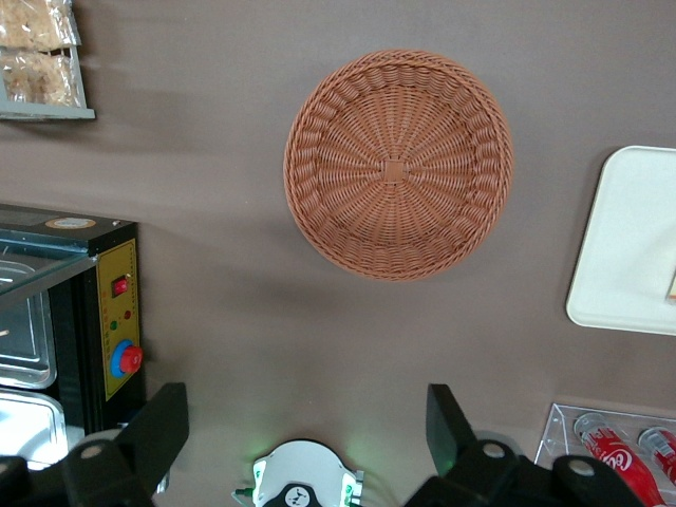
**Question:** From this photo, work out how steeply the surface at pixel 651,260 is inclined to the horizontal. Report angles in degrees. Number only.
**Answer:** 0

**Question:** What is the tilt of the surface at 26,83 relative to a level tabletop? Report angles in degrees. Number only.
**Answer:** 12

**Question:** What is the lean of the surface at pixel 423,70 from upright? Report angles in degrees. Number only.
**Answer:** 26

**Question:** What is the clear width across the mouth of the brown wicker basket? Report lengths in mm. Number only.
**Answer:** 274

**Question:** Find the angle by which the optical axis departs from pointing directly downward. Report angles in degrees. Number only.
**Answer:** 17

